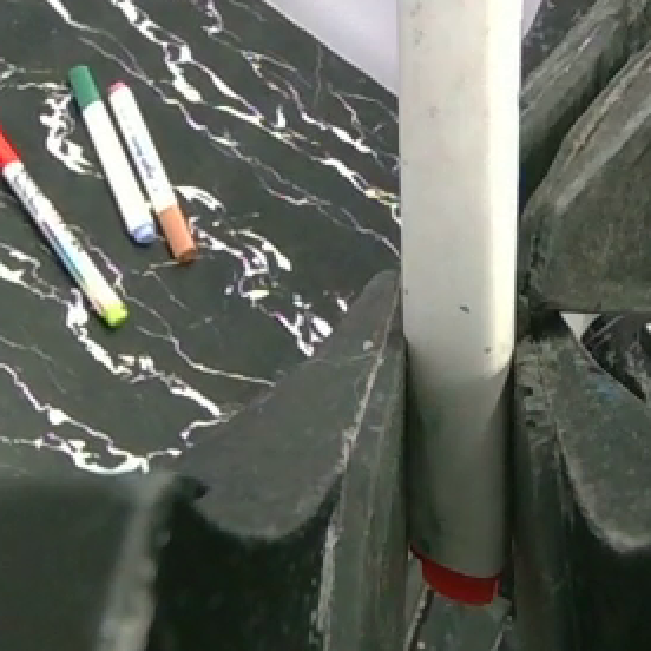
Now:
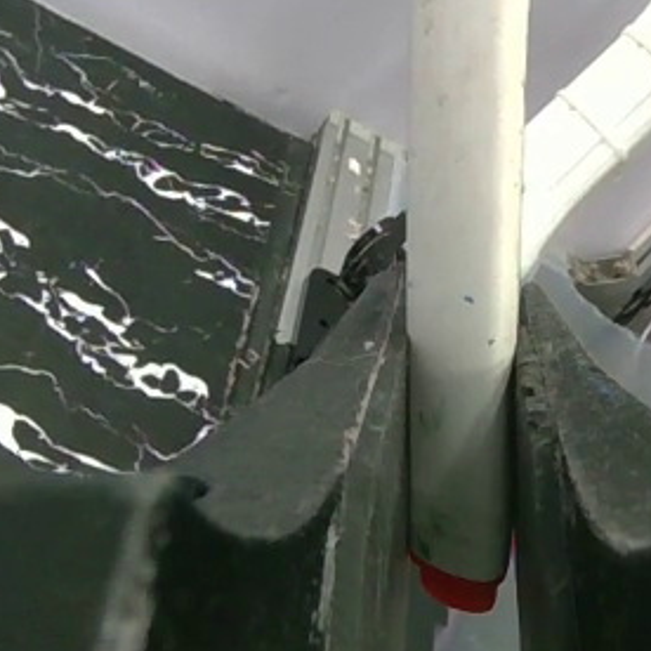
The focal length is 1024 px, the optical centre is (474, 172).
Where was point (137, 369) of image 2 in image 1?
hidden
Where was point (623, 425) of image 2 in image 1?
on the gripper
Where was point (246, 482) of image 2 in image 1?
on the gripper
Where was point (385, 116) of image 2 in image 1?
hidden
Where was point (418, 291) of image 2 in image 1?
moved
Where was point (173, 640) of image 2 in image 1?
on the gripper
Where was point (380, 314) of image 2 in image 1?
on the gripper
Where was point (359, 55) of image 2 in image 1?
hidden
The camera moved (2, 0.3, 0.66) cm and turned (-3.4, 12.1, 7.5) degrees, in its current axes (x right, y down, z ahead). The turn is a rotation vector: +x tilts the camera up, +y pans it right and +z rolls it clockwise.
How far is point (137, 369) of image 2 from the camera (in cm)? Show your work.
Same point in image 1: hidden, so can't triangulate
Depth ~ 53.1 cm
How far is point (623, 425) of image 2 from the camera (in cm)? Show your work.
Same point in image 1: it moves with the camera, so can't triangulate
Depth ~ 8.9 cm
